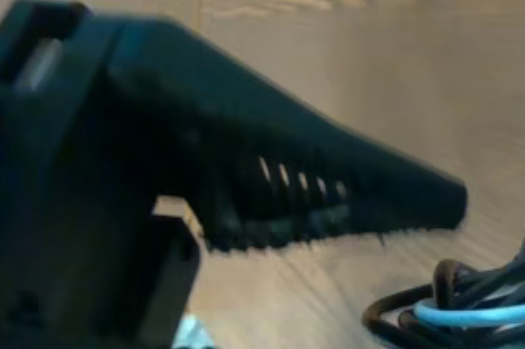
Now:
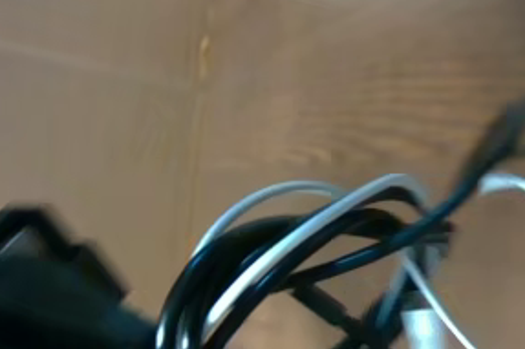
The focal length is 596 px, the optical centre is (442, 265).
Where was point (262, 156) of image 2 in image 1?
[275, 0]
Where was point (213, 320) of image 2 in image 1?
moved
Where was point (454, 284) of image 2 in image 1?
[518, 163]
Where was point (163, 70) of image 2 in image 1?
out of view
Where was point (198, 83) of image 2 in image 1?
out of view
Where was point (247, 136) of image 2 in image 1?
out of view
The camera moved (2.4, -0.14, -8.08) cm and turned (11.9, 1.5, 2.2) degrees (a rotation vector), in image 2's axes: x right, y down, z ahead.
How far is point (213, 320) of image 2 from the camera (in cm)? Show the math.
In image 1: it moved, so can't triangulate
Depth by eye ≈ 15.7 cm
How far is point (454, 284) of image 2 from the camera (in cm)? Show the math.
In image 1: (518, 163)
Lens distortion: small
Corrected for the turn = (518, 163) rotated by (-11.9, -1.5, -2.2) degrees = (500, 285)
Parallax in x = 500 - 454 = 46 px
Pixels from centre = 500 - 442 = 58 px
Depth = (focal length * move right - pixels from centre * move ahead) / parallax = (596 * 2.4 - 58 * (-8.08)) / 46 = (1430.4 - (-468.64)) / 46 = 1899.04 / 46 = 41.3 cm
